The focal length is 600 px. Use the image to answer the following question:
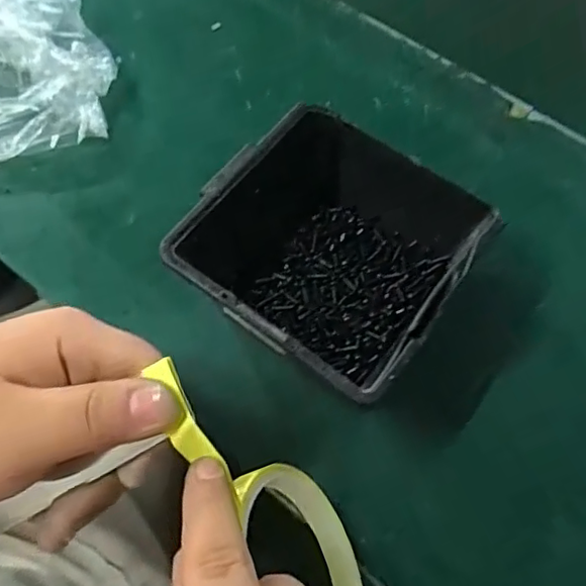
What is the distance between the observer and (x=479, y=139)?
0.378m

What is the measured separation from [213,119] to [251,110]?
2.5 centimetres

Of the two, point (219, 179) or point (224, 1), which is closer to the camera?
point (219, 179)

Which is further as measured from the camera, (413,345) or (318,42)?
(318,42)

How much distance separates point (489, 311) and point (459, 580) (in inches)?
5.16

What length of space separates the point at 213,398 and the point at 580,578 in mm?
191

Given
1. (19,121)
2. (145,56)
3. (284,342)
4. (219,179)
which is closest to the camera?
(284,342)

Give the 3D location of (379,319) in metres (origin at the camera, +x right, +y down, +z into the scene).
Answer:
(0.044, 0.014, 0.306)

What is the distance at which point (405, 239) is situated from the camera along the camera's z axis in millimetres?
326

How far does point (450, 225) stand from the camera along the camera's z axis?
319 mm

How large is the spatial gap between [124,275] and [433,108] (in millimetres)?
222

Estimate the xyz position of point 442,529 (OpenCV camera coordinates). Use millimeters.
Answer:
(70, 111, 280)

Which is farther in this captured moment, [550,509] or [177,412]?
[550,509]

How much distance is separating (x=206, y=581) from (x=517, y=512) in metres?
0.174

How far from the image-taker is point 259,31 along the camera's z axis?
16.31 inches

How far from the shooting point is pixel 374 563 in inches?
10.68

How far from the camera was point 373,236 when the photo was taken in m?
0.329

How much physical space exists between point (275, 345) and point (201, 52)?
0.248 metres

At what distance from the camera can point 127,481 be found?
0.717ft

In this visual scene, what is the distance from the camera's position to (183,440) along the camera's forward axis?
8.23 inches

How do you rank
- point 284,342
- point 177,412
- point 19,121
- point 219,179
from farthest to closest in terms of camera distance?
1. point 19,121
2. point 219,179
3. point 284,342
4. point 177,412

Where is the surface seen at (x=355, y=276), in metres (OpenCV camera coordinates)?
(0.033, -0.009, 0.319)

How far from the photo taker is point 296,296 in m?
0.316
